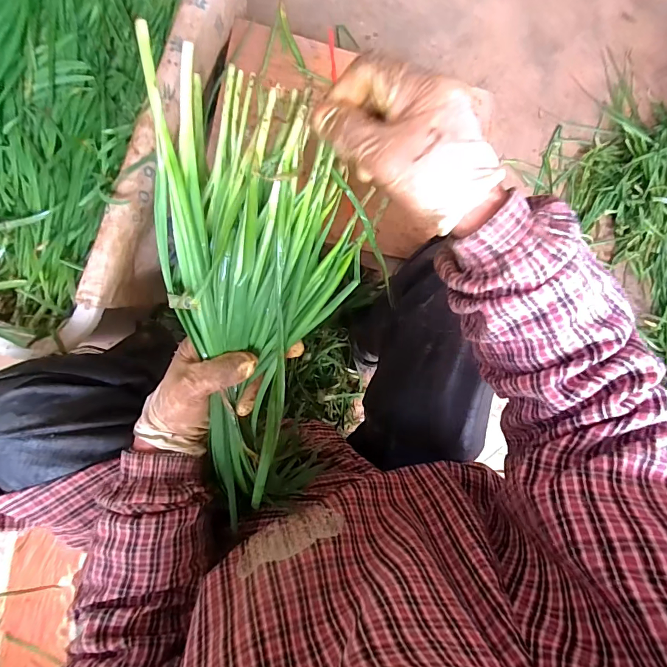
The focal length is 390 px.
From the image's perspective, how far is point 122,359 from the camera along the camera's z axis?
1.550 feet

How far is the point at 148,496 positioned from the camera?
317 millimetres

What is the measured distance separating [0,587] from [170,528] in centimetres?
60.5

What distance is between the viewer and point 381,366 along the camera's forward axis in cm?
53.4

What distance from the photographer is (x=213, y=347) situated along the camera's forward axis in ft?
1.049

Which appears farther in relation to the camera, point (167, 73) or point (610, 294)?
point (167, 73)

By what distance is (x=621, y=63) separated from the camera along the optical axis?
36.84 inches

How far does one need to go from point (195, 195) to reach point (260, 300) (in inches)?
3.48

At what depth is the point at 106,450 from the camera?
0.401 metres

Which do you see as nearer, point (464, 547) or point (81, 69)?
point (464, 547)

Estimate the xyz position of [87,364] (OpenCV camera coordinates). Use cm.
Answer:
(-26.6, 3.4, 42.6)

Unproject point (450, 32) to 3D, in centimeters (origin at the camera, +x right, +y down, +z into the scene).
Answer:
(25.8, -66.7, 87.4)

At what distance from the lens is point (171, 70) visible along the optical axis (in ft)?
1.556

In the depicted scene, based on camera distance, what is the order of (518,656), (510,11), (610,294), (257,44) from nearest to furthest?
1. (518,656)
2. (610,294)
3. (257,44)
4. (510,11)

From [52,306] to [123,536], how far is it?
0.321 meters

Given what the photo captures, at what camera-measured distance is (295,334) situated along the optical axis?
326 mm

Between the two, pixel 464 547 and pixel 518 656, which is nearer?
pixel 518 656

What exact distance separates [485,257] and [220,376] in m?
0.214

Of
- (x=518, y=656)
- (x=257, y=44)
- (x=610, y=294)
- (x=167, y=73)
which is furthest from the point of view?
(x=257, y=44)

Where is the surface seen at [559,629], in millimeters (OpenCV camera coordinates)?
(137, 179, 239)

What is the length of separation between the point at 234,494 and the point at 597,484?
0.287 meters

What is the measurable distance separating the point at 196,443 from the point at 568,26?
1.204m

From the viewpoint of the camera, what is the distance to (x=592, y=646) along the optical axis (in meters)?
0.223
